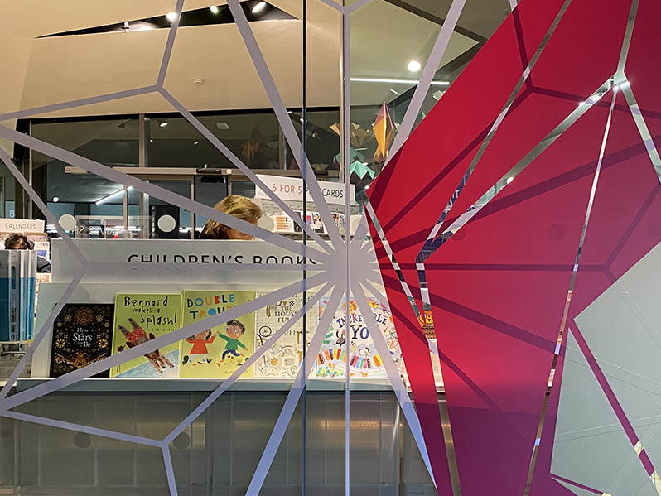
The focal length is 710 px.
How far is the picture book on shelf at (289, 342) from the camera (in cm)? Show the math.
Opposite edges: (293, 295), (293, 378)
True span ≈ 23.6 cm
Span in pixels = 378 - 295 = 83 px
Distance from the camera = focal length * true span / span in pixels = 710 * 23.6 / 83 = 201.9 cm
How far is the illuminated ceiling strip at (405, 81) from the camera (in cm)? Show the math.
Opposite edges: (349, 79), (449, 83)
True span ≈ 28.2 cm
Span in pixels = sqrt((449 - 349)^2 + (83 - 79)^2) = 100 px
Distance from the camera = focal length * true span / span in pixels = 710 * 28.2 / 100 = 200.2 cm
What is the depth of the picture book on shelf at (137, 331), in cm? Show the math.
Opposite edges: (145, 294), (145, 377)
True span ≈ 23.9 cm
Span in pixels = 377 - 294 = 83 px
Distance from the camera = focal length * true span / span in pixels = 710 * 23.9 / 83 = 204.4 cm
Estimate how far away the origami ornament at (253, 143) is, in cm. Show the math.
Opposite edges: (259, 131), (243, 162)
True span ≈ 9.9 cm
Span in pixels = sqrt((259 - 243)^2 + (162 - 131)^2) = 35 px
Distance from the camera = focal length * true span / span in pixels = 710 * 9.9 / 35 = 200.8 cm
